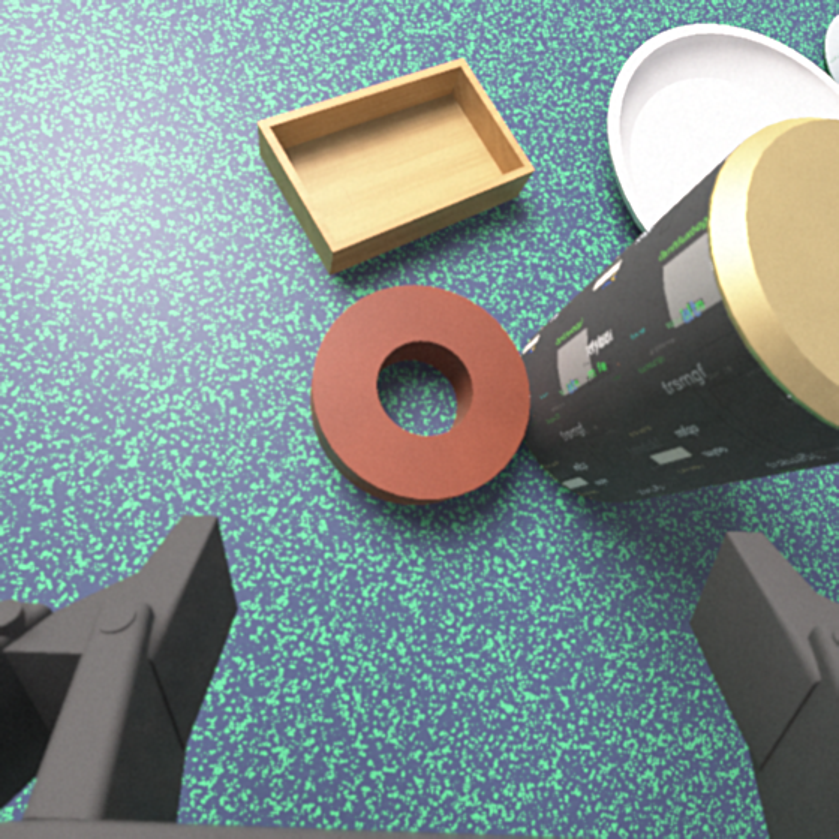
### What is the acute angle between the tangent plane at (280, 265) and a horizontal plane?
around 0 deg

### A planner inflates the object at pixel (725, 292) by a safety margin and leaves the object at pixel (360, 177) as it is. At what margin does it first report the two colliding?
around 2 in

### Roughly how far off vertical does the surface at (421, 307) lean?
around 90 deg

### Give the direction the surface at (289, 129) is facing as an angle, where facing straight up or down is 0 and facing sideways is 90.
around 90 deg

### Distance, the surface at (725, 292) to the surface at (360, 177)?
around 6 in

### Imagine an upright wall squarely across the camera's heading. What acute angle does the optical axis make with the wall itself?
around 19 deg

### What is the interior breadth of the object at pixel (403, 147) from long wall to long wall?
around 2 in

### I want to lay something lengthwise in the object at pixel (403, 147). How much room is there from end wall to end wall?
around 3 in

